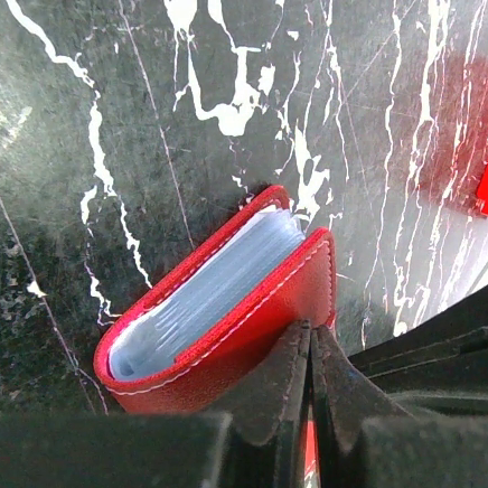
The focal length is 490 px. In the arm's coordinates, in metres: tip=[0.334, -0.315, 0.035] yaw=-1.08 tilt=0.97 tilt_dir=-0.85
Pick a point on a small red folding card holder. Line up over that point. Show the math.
Small red folding card holder: at (292, 297)
Spot straight below the gripper: (306, 330)
Error right in the picture ≈ -0.008 m
Error up in the picture ≈ 0.020 m
Picture right, in the arm's axes = (cos(yaw), sin(yaw)) = (cos(-1.08), sin(-1.08)) = (0.471, -0.882)
Picture up, in the arm's axes = (-sin(yaw), cos(yaw)) = (0.882, 0.471)
Move = error right × picture right + error up × picture up = -0.008 × (0.471, -0.882) + 0.020 × (0.882, 0.471) = (0.014, 0.016) m
New position = tip + move = (0.334, -0.315) + (0.014, 0.016) = (0.348, -0.299) m
Length of the move = √(0.014² + 0.016²) = 0.021 m
Already lined up (within 0.02 m)? 0.021 ≥ 0.02, so no
